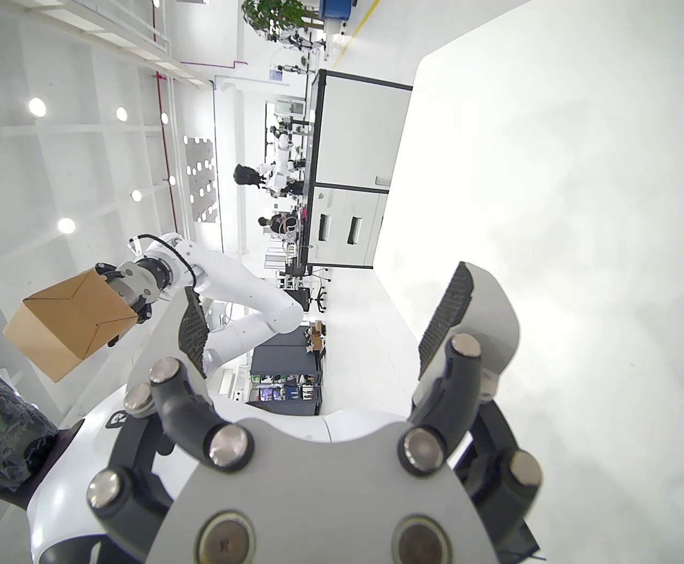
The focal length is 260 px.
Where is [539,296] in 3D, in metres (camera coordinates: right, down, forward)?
(0.249, 0.037, 0.300)

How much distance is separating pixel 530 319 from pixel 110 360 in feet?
24.045

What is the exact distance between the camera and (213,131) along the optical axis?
21.072 feet

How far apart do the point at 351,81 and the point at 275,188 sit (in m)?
1.239

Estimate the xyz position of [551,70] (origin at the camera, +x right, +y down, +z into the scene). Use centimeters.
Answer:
(26.8, -24.3, 28.9)

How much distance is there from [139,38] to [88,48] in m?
0.919

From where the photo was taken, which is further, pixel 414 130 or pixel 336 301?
pixel 336 301

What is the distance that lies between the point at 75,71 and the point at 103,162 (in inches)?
61.43

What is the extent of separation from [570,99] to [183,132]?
800.9 centimetres

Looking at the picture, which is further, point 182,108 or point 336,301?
point 182,108

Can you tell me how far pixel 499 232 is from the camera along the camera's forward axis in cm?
37.0

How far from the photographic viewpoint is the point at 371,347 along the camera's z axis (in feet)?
8.607

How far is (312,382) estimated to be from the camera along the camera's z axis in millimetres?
4582

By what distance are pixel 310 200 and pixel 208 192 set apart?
685.6 cm

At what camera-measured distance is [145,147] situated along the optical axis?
562.3 cm

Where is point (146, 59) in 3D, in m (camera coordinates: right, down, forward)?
(-3.897, -4.269, 4.890)

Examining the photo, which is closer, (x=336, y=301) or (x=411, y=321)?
(x=411, y=321)

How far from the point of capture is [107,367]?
16.828ft

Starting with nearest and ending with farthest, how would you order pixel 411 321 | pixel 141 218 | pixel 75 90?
pixel 411 321 → pixel 75 90 → pixel 141 218

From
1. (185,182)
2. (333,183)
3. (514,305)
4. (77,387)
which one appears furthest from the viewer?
(185,182)

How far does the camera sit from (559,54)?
27.5 centimetres

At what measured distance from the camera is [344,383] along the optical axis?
3424 millimetres

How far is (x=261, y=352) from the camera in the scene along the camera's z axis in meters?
4.484
